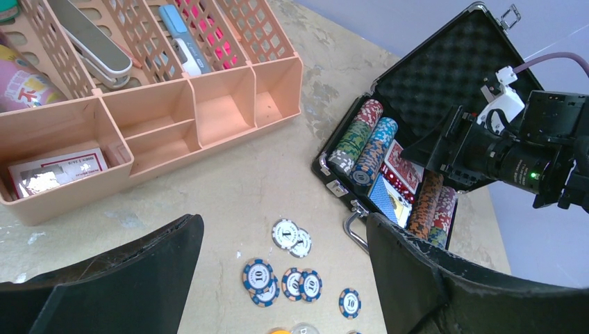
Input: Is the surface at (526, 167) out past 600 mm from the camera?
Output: No
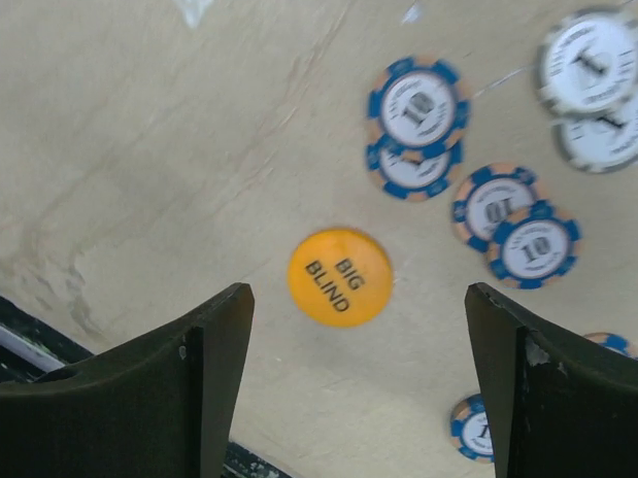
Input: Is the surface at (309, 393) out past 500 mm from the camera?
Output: No
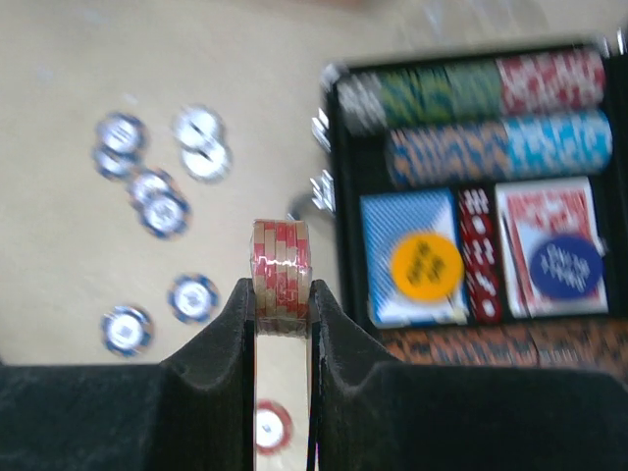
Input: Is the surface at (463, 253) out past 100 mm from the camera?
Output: Yes
